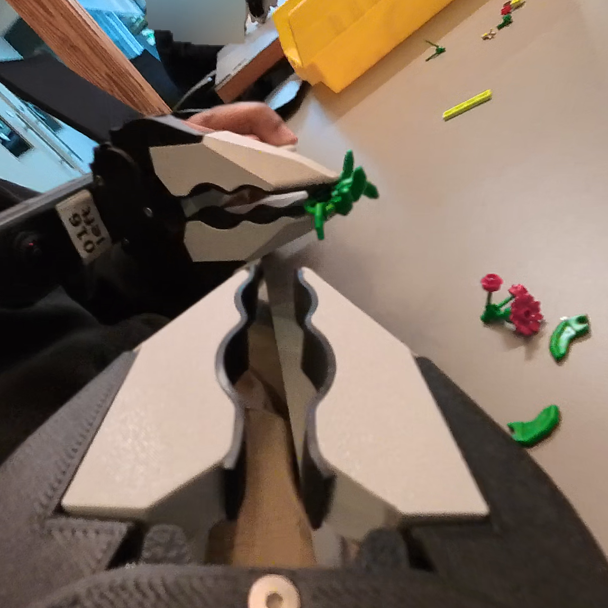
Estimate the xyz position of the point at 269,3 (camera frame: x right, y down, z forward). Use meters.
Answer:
(-0.101, -0.832, 1.184)

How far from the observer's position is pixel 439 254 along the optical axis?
22.5 centimetres

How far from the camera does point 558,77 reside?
0.27m

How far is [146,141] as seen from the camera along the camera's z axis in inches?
8.25

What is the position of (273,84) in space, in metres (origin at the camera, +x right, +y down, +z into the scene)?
(-0.063, -0.421, 0.819)

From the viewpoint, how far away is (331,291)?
0.389 ft

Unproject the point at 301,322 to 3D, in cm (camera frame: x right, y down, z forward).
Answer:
(-0.1, 0.6, 13.0)

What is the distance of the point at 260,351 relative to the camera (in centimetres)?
32.7

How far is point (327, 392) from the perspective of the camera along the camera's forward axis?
0.09 meters

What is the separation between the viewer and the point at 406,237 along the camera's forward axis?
0.25 m

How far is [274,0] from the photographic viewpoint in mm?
1208

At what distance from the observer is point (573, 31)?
0.29 m
